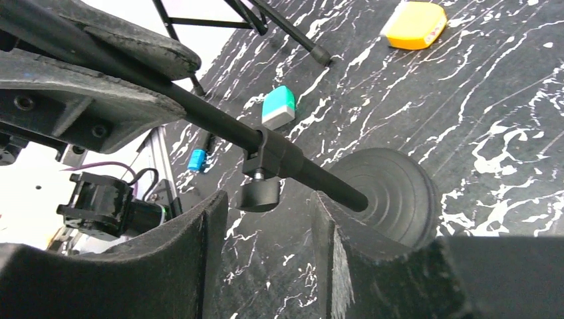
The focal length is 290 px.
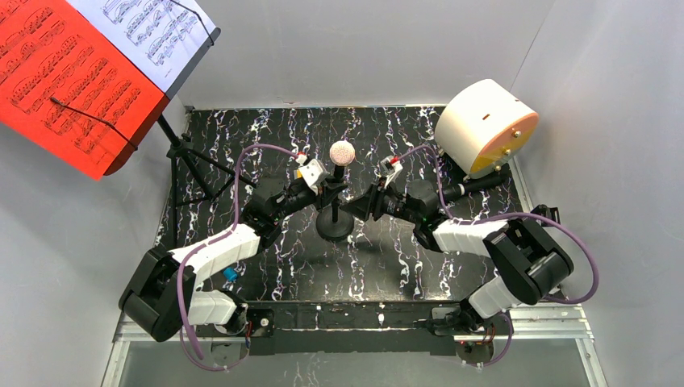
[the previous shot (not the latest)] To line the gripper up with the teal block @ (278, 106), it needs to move 0.2 inches right.
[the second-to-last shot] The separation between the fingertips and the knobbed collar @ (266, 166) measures 0.6 inches.
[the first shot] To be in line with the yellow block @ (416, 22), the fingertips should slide 5.6 inches right.
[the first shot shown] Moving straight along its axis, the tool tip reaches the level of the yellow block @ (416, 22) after 7.9 inches.
